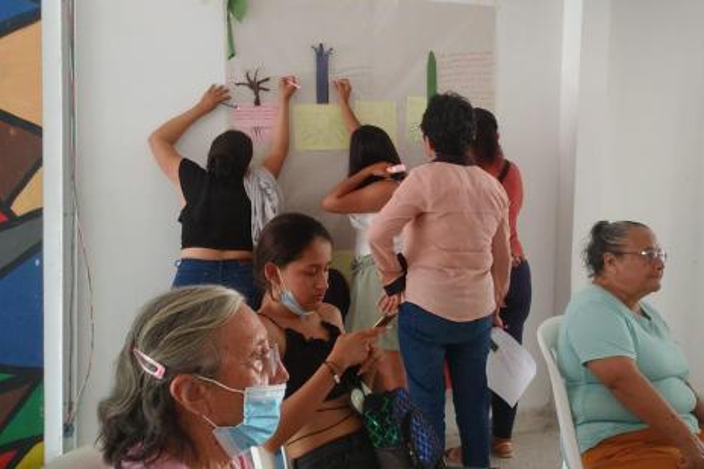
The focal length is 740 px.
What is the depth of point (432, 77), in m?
3.27
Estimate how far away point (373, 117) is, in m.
3.19
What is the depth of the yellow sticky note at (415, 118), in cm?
326.6
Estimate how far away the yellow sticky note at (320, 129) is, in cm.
307.4
